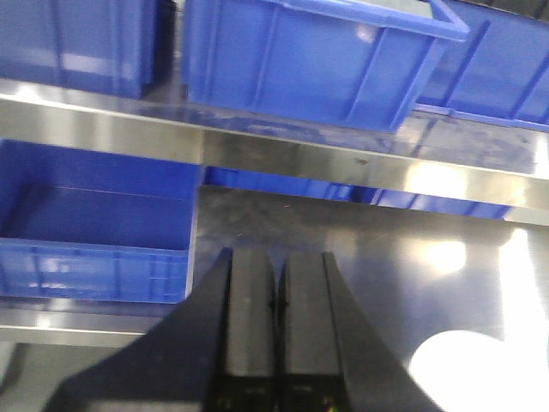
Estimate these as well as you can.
[INFO] depth reading for the point at (291, 82): 533 mm.
[INFO] camera-to-point at (70, 235) distance: 963 mm.
[INFO] farther object (the point at (142, 283) | the point at (158, 331)): The point at (142, 283).
[INFO] the point at (381, 93) camera range: 558 mm.
[INFO] distance from the point at (142, 283) to the point at (291, 82): 524 mm.
[INFO] the point at (367, 63) camera distance: 525 mm.
[INFO] the point at (158, 331) to the point at (367, 63) dist: 503 mm.
